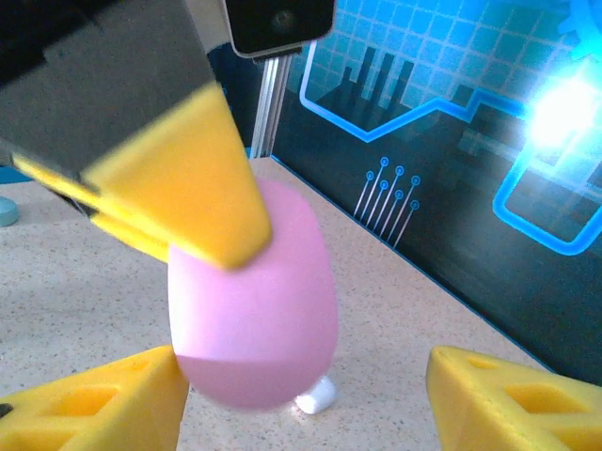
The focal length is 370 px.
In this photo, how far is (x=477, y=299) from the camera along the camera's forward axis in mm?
599

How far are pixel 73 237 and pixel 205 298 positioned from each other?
1.673 ft

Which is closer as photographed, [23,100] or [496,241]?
[23,100]

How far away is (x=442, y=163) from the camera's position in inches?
23.65

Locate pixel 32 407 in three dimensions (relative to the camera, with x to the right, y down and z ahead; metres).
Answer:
(-0.047, 0.031, 0.063)

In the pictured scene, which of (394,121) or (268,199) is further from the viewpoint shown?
(394,121)

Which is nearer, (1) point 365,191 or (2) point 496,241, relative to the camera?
(2) point 496,241

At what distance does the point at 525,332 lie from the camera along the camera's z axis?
552 mm

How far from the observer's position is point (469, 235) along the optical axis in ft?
1.930

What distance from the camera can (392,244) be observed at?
2.315ft

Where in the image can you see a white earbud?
(315, 397)

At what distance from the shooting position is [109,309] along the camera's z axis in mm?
421

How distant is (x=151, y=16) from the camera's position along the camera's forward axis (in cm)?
8.4

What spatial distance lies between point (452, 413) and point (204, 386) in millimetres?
55

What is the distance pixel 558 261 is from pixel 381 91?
0.394 metres

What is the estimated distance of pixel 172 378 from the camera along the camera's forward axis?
84 millimetres

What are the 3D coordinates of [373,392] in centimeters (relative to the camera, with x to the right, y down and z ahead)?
(8.1, 18.4, 41.4)

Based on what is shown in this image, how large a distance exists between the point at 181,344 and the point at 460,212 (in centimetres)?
58.5
